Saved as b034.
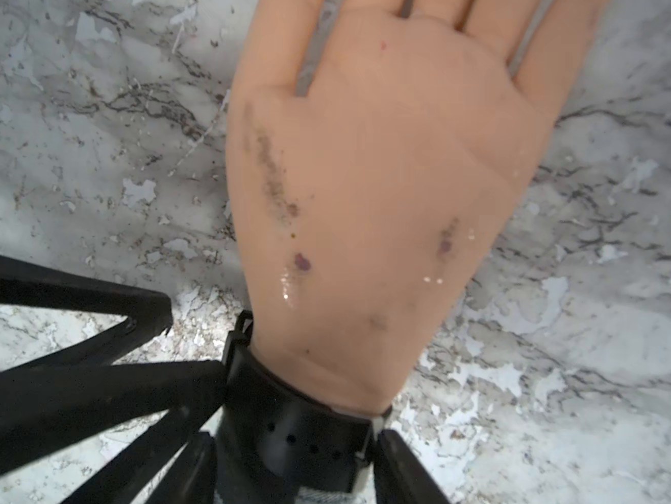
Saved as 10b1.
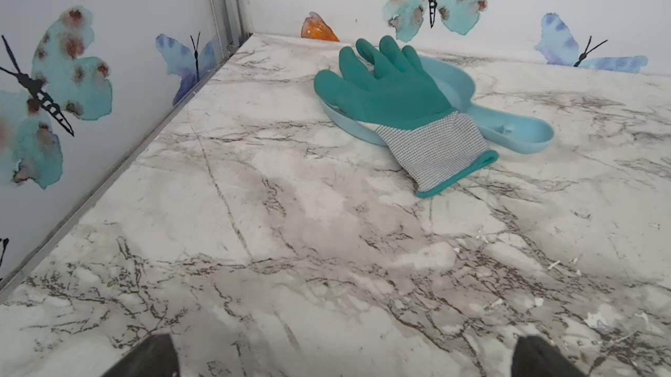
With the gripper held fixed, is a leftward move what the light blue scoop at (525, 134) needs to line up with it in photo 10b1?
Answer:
Yes.
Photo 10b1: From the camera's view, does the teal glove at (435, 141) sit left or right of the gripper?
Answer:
Right.
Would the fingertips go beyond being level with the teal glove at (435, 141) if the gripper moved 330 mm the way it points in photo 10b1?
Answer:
Yes.
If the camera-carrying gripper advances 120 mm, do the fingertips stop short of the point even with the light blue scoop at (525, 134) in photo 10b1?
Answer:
Yes.
